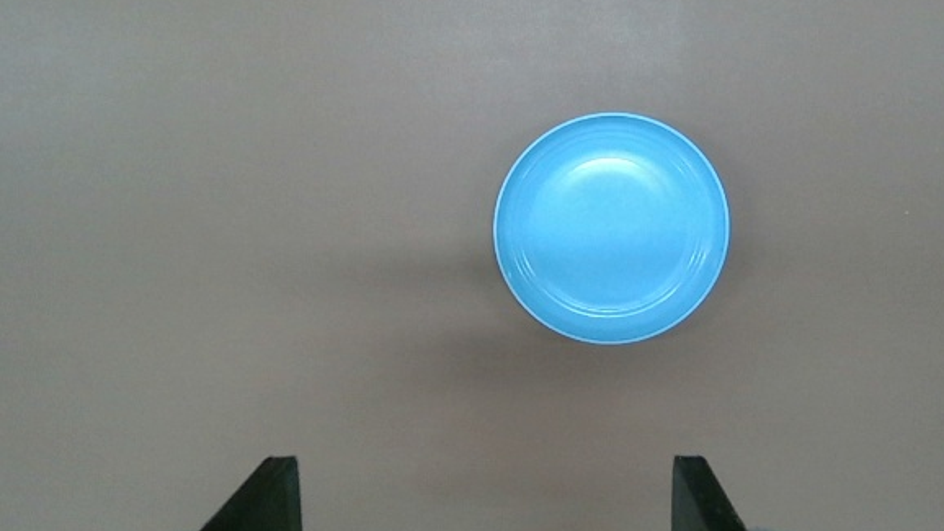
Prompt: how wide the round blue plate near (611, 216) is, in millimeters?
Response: Looks like 196 mm.

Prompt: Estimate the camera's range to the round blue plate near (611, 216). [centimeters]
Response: About 54.9 cm.

